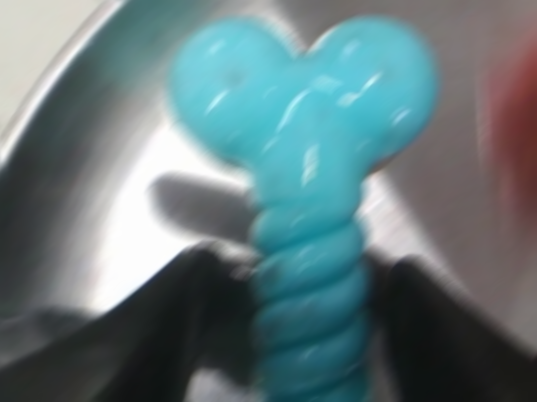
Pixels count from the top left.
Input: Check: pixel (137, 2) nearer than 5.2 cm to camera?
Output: nope
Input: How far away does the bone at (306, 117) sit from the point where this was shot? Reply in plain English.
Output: Approximately 10.3 cm.
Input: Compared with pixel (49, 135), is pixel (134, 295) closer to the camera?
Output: yep
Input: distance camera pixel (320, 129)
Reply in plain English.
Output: 10.3 cm from the camera.
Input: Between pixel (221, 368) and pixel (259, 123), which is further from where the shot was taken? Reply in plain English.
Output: Pixel (221, 368).
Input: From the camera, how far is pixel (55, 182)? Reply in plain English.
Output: Depth: 12.0 cm.
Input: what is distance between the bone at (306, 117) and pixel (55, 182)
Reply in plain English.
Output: Close to 5.8 cm.
